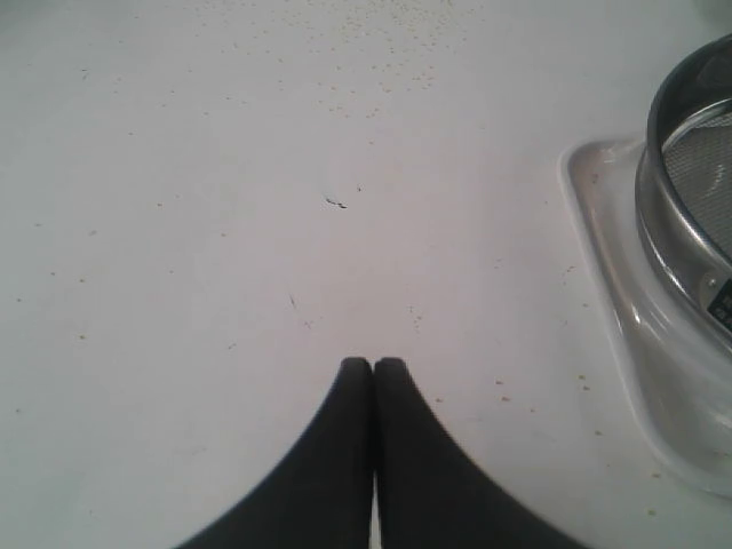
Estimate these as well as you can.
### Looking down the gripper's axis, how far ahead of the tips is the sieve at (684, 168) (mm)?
about 190 mm

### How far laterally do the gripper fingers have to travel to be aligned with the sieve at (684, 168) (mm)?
right 164 mm

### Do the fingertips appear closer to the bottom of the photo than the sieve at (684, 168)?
yes

